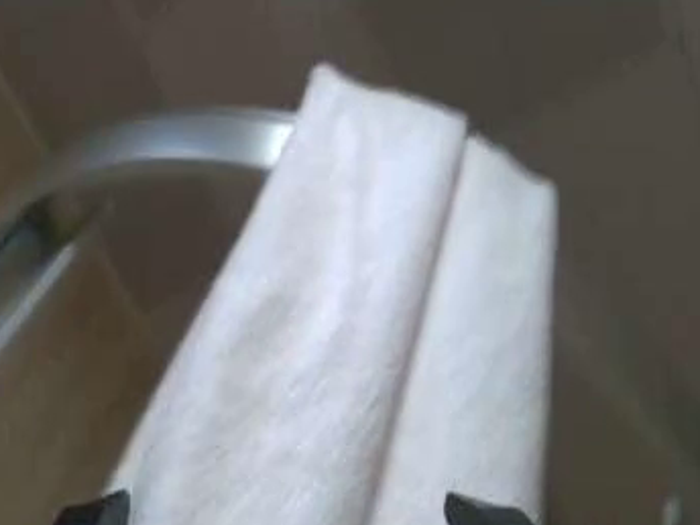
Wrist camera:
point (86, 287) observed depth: 107.5cm.
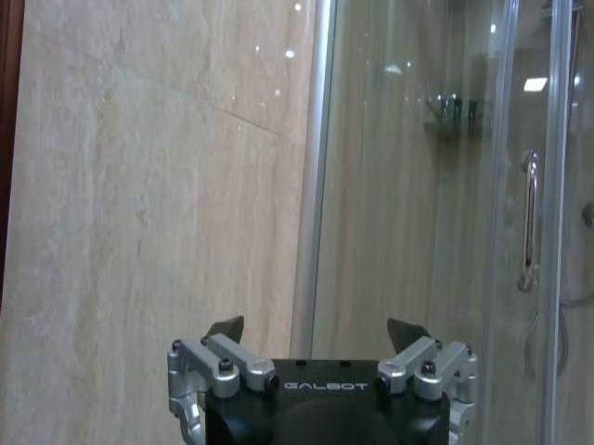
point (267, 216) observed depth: 61.1cm.
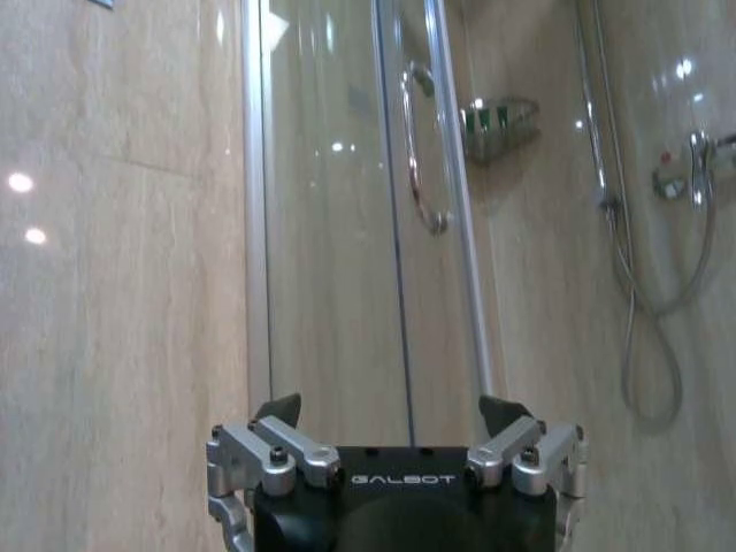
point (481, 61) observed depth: 124.5cm.
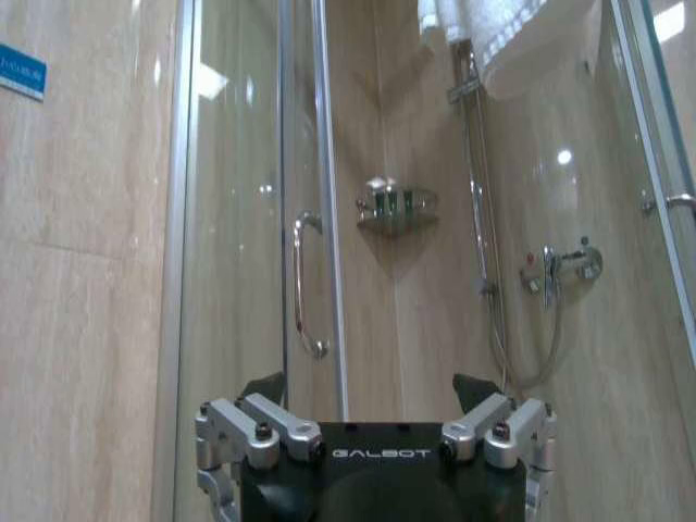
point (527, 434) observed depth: 13.8cm.
